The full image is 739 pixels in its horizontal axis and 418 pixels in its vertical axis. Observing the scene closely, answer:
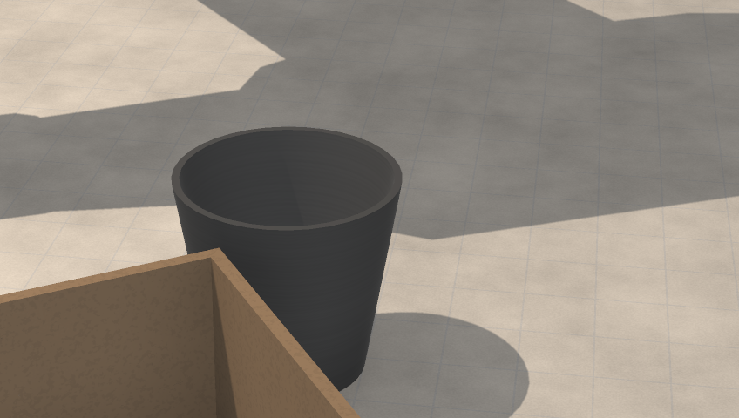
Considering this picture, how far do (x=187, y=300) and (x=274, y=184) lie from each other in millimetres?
94

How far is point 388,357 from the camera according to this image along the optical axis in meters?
0.678

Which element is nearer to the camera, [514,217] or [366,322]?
[366,322]

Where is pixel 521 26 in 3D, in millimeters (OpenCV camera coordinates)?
(92, -110, 1006)

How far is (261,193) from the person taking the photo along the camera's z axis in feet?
2.229

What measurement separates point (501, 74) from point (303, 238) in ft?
1.193

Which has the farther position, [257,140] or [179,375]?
[257,140]

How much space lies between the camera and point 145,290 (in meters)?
0.591

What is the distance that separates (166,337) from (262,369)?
2.02 inches

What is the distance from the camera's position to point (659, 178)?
0.826 metres

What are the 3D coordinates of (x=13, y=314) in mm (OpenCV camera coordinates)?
(-122, 36, 571)

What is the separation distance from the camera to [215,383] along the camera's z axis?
622 millimetres

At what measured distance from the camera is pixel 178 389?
0.616 metres

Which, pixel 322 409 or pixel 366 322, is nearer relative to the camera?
pixel 322 409

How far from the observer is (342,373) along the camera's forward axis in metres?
0.651

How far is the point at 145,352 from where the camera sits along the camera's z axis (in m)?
0.602

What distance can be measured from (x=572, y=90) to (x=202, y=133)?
8.24 inches
